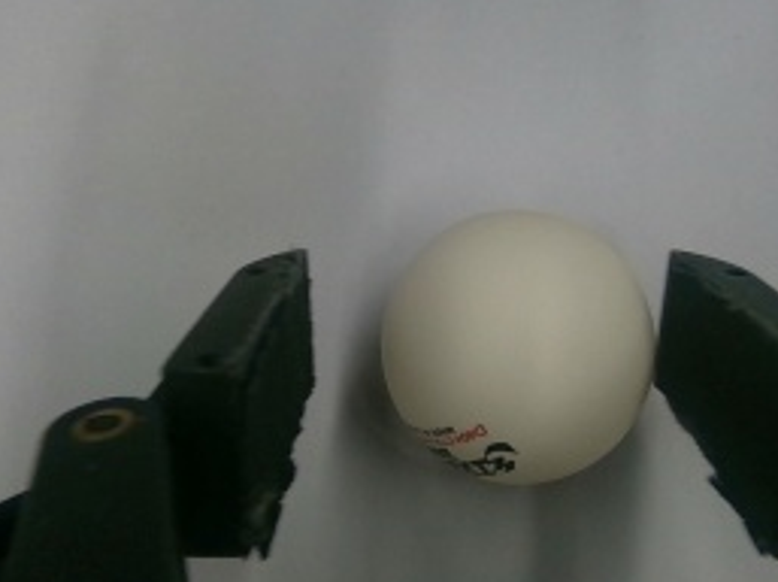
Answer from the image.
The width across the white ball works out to 0.032 meters.
